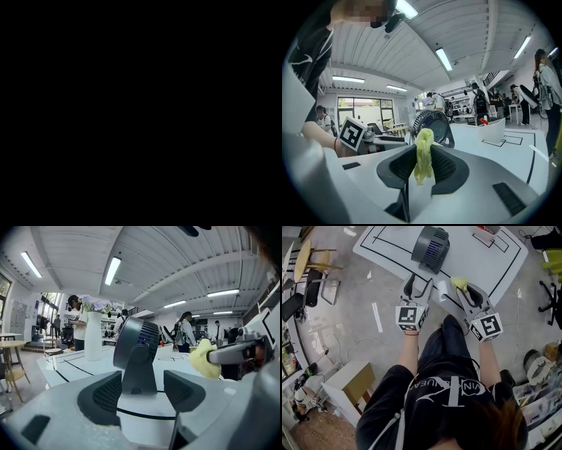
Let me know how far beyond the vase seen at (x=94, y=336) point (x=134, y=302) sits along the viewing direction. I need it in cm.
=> About 369 centimeters.
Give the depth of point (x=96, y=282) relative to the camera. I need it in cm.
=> About 220 centimeters.
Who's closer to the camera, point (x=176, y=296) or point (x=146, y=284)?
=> Point (x=146, y=284).
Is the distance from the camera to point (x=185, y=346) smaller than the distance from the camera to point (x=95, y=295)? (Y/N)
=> Y.
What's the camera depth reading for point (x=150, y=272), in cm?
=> About 185 centimeters.
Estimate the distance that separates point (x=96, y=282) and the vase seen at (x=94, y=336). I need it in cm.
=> About 319 centimeters.
